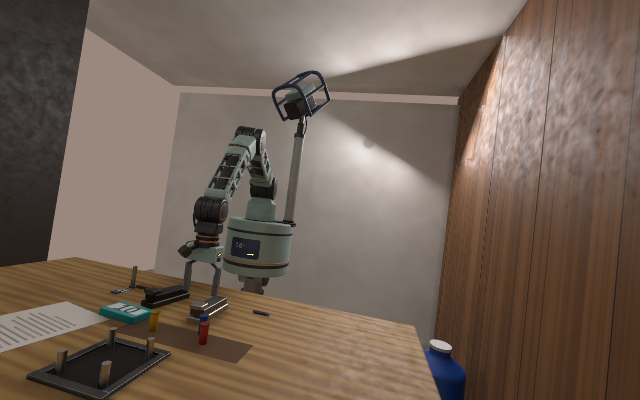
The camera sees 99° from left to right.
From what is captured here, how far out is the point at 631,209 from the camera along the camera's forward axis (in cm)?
70.8

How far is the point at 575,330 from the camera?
0.844 m

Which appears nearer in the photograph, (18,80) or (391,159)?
(18,80)

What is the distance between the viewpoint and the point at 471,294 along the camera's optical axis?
170.4 centimetres

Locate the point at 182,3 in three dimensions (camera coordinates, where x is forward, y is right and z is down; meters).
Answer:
(1.797, -0.905, -1.293)

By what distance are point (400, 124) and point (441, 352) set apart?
6.348ft

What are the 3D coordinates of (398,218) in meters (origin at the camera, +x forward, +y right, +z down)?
(2.578, 0.741, 0.175)

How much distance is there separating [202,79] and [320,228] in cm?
204.3

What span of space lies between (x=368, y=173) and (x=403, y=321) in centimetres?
141.6

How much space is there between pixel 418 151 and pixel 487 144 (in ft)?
2.803

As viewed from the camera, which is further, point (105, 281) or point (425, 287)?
point (425, 287)

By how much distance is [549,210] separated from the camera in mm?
1041

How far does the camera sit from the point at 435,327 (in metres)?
2.436

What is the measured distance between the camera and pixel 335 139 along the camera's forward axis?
9.001 ft

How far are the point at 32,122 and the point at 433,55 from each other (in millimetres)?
2560

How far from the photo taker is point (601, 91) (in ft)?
2.810

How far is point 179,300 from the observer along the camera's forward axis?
3.301 ft

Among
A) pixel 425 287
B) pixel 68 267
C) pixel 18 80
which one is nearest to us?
pixel 68 267

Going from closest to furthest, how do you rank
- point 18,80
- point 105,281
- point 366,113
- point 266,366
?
point 266,366 < point 105,281 < point 18,80 < point 366,113

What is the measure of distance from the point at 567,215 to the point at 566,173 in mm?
153

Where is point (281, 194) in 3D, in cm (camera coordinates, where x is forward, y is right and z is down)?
(282.0, -39.8, -5.7)

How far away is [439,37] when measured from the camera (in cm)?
180.3

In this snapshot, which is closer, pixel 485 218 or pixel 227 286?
pixel 485 218
